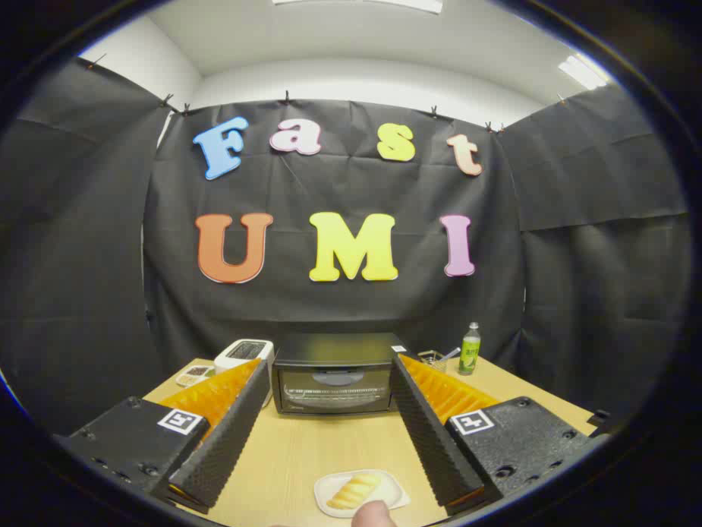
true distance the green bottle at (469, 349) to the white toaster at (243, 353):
26 inches
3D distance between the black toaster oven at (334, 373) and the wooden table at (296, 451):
9 inches
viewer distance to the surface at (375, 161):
40 inches
